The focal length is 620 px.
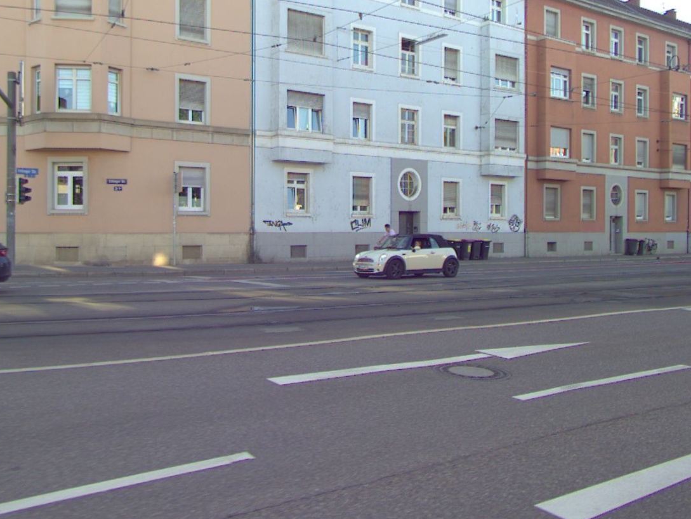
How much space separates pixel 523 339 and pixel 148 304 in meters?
6.06

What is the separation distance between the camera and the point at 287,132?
26.5 meters

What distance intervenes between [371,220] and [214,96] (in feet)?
32.0

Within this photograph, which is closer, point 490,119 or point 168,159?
point 168,159

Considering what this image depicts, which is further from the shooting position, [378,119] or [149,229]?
[378,119]

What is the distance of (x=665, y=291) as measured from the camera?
1521 cm

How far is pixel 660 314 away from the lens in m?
11.2

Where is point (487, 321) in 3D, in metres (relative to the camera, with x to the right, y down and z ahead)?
(2.13, 0.89, 9.94)

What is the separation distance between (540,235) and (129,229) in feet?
82.0

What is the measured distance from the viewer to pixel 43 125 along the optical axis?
21211mm

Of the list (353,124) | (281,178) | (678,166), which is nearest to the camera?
(281,178)

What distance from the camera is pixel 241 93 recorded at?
25.8 metres

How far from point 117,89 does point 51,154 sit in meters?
3.38

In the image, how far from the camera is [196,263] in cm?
2336

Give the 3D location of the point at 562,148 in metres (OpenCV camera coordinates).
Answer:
(12.83, -6.41, 38.98)

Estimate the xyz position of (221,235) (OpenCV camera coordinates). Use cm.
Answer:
(-518, -92, 2556)

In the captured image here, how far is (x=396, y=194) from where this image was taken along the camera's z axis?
31339 millimetres

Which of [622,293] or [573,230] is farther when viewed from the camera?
[573,230]

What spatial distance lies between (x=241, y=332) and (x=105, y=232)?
1652 centimetres

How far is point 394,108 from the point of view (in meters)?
31.0

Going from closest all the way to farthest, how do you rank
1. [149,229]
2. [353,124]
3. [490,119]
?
[149,229]
[353,124]
[490,119]

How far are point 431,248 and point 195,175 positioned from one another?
10.2 metres

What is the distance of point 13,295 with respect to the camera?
11.5 m
